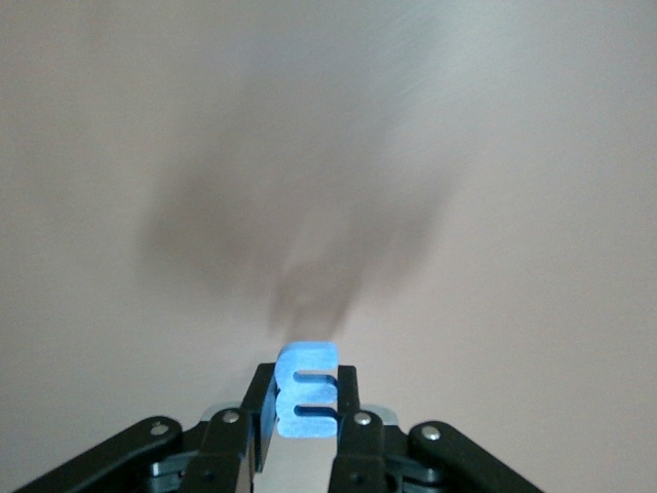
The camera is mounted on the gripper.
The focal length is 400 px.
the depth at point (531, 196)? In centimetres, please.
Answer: Approximately 20.1 centimetres
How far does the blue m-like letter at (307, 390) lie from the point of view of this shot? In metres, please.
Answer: Approximately 0.147 metres
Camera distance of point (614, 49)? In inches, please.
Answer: Approximately 7.7 inches
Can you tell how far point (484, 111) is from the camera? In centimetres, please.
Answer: Approximately 19.3 centimetres
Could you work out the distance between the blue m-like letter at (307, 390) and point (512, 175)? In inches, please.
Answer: Approximately 5.7 inches
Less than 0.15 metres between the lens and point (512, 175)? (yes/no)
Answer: No
